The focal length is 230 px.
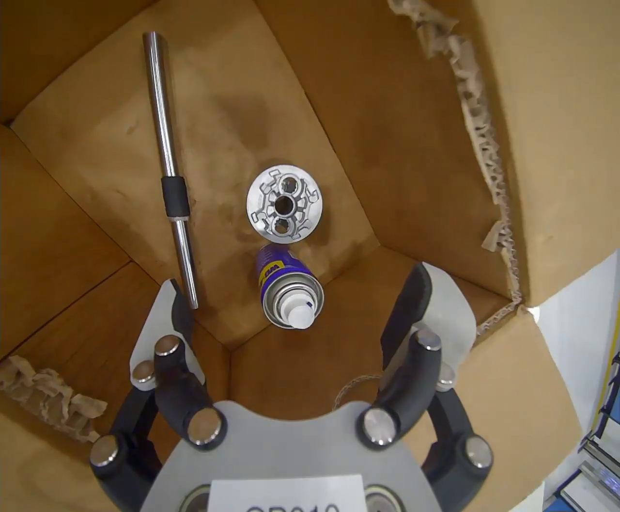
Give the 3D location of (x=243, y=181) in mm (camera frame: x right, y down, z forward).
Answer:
(-56, -67, 221)

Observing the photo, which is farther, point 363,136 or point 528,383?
point 363,136

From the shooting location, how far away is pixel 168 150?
193mm

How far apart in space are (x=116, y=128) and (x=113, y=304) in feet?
0.466

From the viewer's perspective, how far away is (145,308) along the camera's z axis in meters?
0.204

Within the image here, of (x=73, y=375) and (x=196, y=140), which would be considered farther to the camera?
(x=196, y=140)

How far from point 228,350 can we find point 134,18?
325 millimetres

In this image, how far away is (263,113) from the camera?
0.674 feet

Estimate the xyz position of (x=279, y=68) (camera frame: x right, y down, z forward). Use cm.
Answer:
(-2.0, -16.1, 19.6)

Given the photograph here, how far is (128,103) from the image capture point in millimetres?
179

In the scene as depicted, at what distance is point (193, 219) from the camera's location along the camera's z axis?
22.2 cm

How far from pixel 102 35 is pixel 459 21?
0.240m

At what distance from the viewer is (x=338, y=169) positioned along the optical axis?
23.9cm

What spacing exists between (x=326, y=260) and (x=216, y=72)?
0.207 meters

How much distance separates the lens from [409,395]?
6.4 cm

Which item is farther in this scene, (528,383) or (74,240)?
(74,240)

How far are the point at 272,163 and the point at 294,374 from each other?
0.634 ft

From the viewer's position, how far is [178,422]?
6.3 cm

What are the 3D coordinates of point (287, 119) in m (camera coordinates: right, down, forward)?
(-0.014, -0.123, 0.211)

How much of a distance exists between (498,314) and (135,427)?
173mm

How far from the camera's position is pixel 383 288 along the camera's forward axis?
0.736 feet
